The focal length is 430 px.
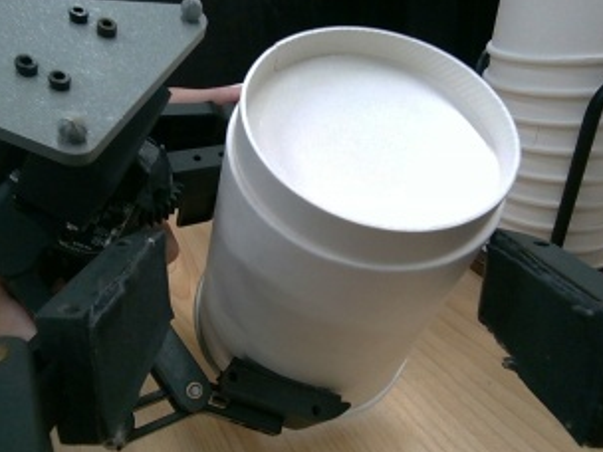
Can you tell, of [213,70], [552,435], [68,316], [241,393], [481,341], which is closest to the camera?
[68,316]

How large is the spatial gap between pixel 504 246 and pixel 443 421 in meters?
0.139

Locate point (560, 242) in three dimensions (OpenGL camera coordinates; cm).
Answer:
(14.1, -0.9, -23.8)

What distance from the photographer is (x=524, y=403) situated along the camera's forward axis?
20.1 cm

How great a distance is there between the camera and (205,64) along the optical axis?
1151 mm

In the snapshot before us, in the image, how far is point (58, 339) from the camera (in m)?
0.060

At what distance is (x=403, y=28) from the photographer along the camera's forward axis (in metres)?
1.341

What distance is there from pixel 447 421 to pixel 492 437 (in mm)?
19

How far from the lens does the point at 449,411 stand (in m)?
0.202

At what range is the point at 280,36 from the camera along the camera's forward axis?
47.22 inches

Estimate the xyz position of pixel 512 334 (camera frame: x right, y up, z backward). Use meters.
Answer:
(0.042, -0.022, -0.087)

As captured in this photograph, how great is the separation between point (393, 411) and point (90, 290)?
17.6 cm

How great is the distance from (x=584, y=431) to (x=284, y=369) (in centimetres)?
9.0

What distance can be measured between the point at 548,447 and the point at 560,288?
148 millimetres

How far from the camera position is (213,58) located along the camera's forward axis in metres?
1.152

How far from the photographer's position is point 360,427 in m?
0.200

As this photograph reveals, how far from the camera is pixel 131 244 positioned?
3.31 inches

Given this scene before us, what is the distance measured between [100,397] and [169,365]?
0.086 m

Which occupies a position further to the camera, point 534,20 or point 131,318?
point 534,20

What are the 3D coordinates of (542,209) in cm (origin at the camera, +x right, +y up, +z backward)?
(13.1, 0.9, -23.9)

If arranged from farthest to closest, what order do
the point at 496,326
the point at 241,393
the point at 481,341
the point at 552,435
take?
the point at 481,341
the point at 552,435
the point at 241,393
the point at 496,326

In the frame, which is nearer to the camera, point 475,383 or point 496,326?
point 496,326

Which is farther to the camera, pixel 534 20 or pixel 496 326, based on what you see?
pixel 534 20
